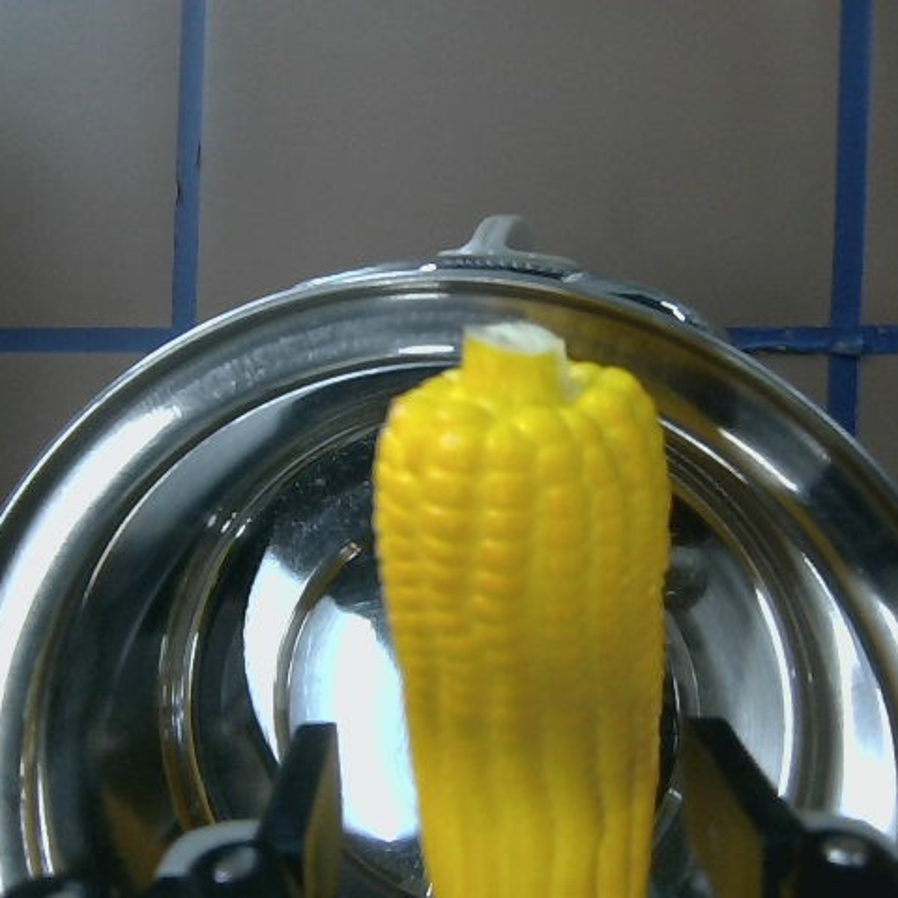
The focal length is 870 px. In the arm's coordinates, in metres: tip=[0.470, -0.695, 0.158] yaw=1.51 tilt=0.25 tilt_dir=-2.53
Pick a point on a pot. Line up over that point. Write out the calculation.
Pot: pixel (169, 607)
Going straight down, the gripper lands at: (510, 764)
Error right in the image ~ -0.104 m
Error up in the image ~ 0.024 m
Image right, in the arm's axes = (cos(yaw), sin(yaw)) = (cos(1.51), sin(1.51)) = (0.061, 0.998)
Image up, in the arm's axes = (-sin(yaw), cos(yaw)) = (-0.998, 0.061)
Move = error right * image right + error up * image up = -0.104 * (0.061, 0.998) + 0.024 * (-0.998, 0.061) = (-0.030, -0.102) m
Target = tip + move = (0.470, -0.695) + (-0.030, -0.102) = (0.440, -0.797) m
Length of the move = sqrt((-0.030)**2 + (-0.102)**2) = 0.106 m
Lined up already (within 0.02 m)? 0.106 >= 0.02, so no
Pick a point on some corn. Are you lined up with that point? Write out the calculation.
Corn: pixel (522, 485)
Going straight down, the gripper lands at: (510, 764)
Error right in the image ~ 0.006 m
Error up in the image ~ 0.050 m
Image right, in the arm's axes = (cos(yaw), sin(yaw)) = (cos(1.51), sin(1.51)) = (0.061, 0.998)
Image up, in the arm's axes = (-sin(yaw), cos(yaw)) = (-0.998, 0.061)
Move = error right * image right + error up * image up = 0.006 * (0.061, 0.998) + 0.050 * (-0.998, 0.061) = (-0.050, 0.009) m
Target = tip + move = (0.470, -0.695) + (-0.050, 0.009) = (0.420, -0.686) m
Length of the move = sqrt((-0.050)**2 + 0.009**2) = 0.051 m
Lined up (within 0.02 m)? 0.051 >= 0.02, so no
